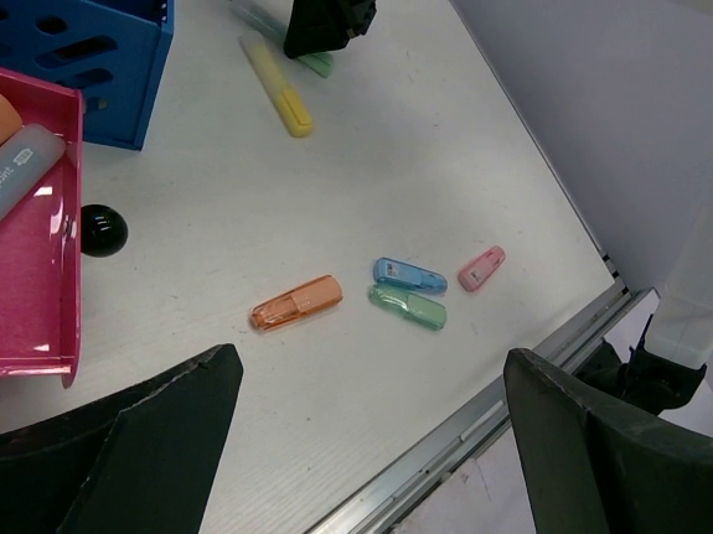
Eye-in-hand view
**Question for the scene: gripper goes 3.4 in ahead in its facing direction — is the orange-capped highlighter at pixel [320, 294] still beyond it? (yes/no)**
Yes.

**Compute the lateral displacement of the orange-capped highlighter at pixel [320, 294] from the center of the fingertips. In inches, please.**
2.1 to the left

**What is the remaining forward travel for the fingers to reach the pink tray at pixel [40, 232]? In inches, please. Just the number.**
4.8

**You're trying to reach the pink tray. Move left or right?**
left

**how far sideways is the blue highlighter at pixel [394, 273] from the tool tip
In inches, please.**
0.4 to the right

